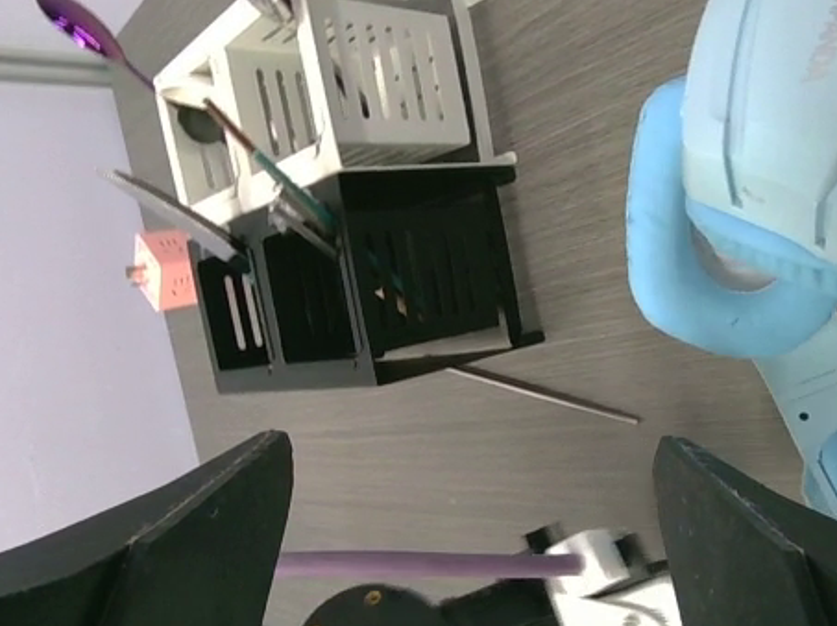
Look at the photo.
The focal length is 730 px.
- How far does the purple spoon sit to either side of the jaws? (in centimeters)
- Maybe 24.8 cm left.
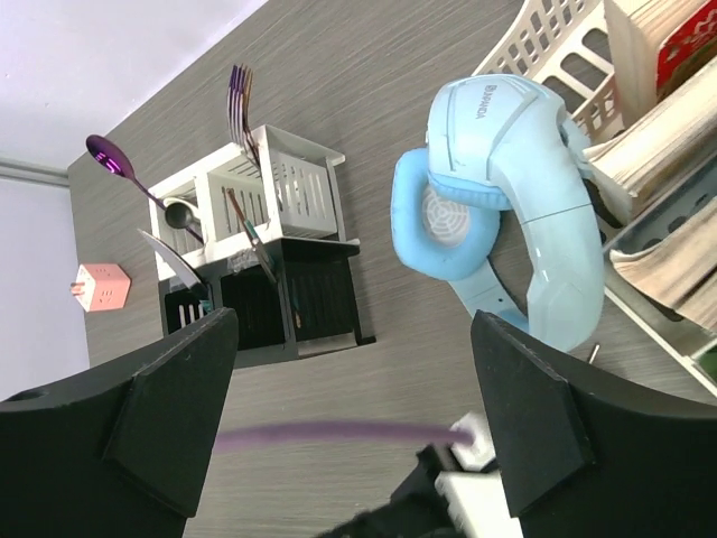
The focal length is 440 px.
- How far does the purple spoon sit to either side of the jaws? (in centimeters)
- Maybe 26.9 cm left.
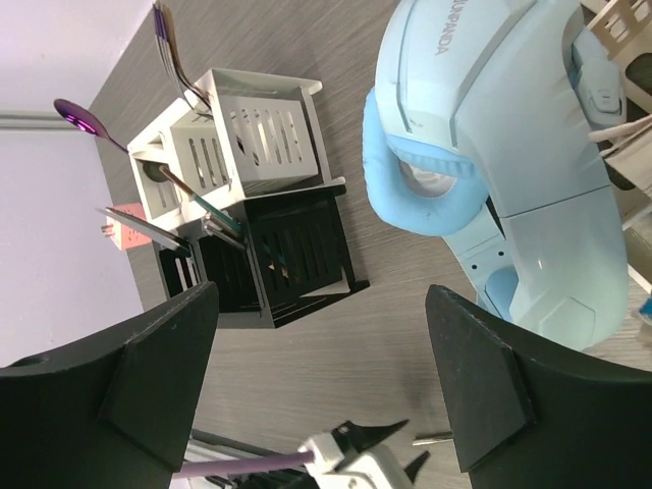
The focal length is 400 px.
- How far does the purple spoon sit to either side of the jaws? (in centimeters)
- Maybe 25.6 cm left.
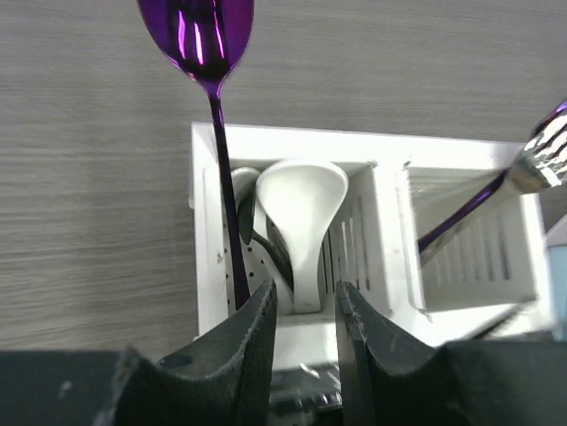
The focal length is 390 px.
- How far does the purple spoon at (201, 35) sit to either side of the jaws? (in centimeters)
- Maybe 3.6 cm left.
